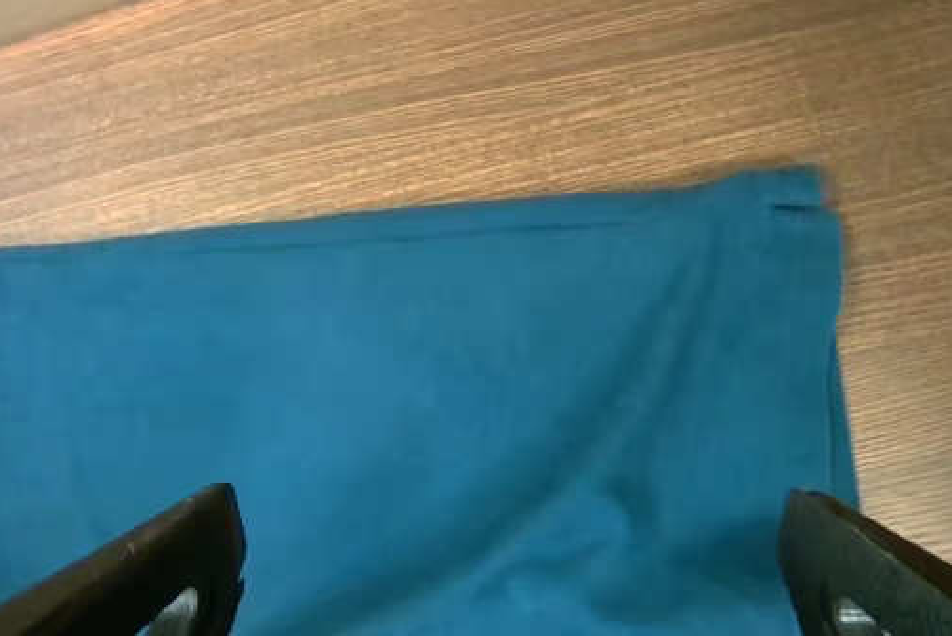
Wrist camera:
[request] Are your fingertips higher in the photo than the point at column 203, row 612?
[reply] yes
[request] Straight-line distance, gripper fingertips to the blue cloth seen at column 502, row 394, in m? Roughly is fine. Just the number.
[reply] 0.19
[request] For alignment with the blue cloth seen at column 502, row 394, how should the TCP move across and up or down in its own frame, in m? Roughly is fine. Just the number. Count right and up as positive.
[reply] (-0.01, -0.09)
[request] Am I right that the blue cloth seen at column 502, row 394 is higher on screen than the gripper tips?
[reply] yes
